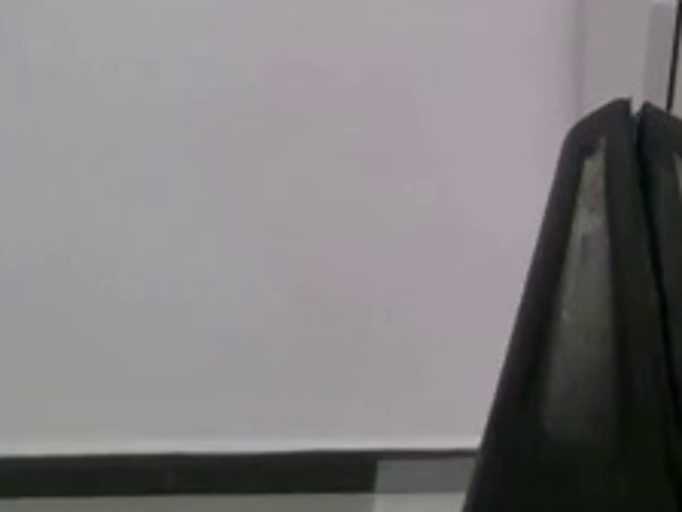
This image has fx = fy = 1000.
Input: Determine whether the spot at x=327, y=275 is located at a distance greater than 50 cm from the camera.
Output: yes
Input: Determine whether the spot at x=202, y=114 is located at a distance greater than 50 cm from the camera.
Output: yes
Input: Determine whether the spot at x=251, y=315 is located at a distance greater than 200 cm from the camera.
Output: no
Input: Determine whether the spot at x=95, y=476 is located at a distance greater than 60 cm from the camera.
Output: yes
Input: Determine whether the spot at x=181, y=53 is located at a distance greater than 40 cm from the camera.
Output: yes
